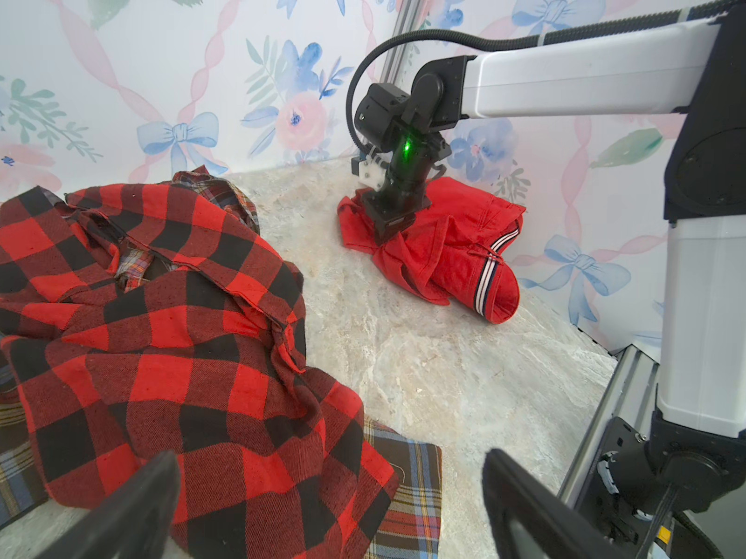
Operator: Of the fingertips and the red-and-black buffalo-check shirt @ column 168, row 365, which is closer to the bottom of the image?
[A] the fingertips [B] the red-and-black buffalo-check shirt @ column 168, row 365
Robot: A
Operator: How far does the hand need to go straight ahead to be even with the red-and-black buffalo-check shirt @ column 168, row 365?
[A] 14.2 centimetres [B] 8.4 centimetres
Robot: A
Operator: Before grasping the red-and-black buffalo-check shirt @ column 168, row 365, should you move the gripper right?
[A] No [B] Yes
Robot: A
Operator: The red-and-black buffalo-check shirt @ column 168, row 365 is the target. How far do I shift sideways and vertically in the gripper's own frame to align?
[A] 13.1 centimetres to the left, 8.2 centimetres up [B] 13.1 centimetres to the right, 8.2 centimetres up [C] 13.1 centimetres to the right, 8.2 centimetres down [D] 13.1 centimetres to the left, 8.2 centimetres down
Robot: D
